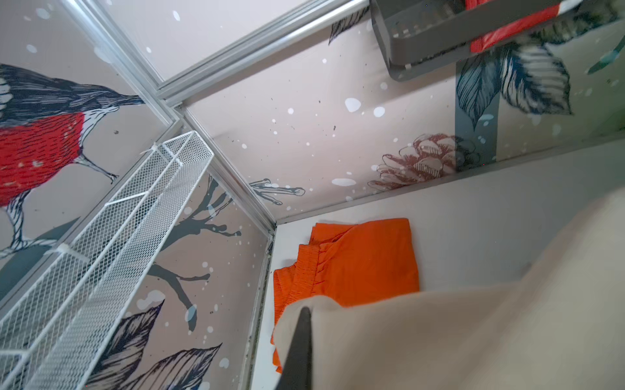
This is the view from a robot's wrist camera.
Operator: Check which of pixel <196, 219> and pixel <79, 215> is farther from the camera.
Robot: Pixel <196, 219>
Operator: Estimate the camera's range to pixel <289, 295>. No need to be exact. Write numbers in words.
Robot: Forty-seven centimetres
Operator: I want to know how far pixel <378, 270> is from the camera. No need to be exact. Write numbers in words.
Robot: Forty-four centimetres
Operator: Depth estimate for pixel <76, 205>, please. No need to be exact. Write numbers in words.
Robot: Thirty centimetres
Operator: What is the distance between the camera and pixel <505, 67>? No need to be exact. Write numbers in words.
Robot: Forty-two centimetres
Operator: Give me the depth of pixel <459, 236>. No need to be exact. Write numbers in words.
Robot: Forty-four centimetres
